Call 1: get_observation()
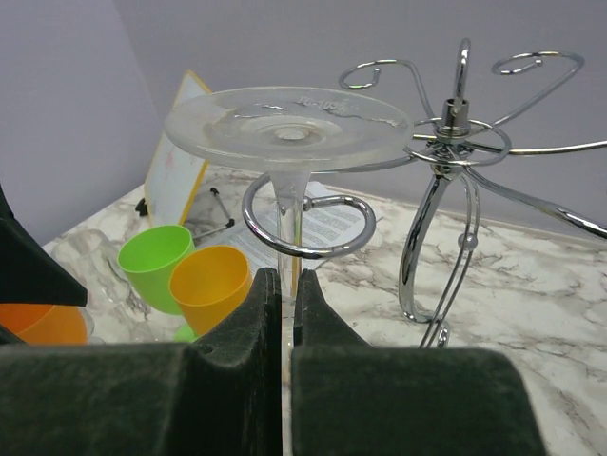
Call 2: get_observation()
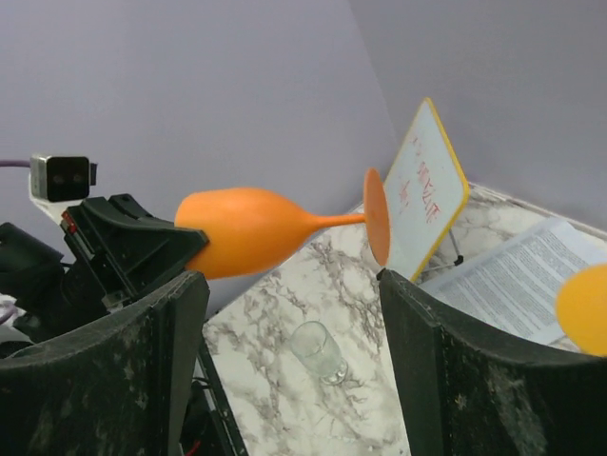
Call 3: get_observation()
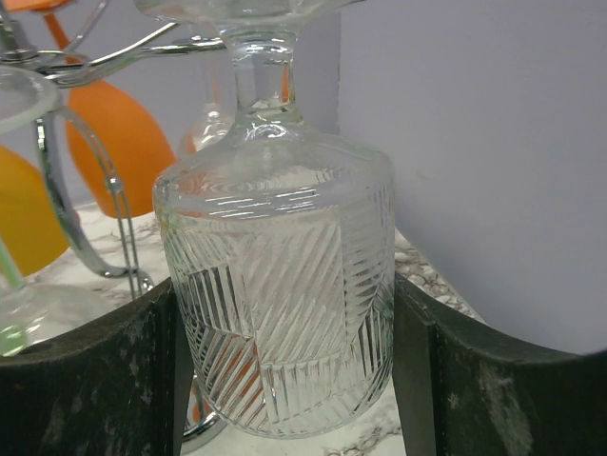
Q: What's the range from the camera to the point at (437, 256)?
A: 55.2 cm
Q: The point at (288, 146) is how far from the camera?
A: 9.5 cm
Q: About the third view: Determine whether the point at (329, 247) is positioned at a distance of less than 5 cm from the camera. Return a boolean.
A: False
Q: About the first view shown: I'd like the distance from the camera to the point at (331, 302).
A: 53.9 cm
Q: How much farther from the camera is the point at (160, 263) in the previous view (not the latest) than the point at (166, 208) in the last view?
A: 22.2 cm
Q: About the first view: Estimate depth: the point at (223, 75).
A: 77.3 cm
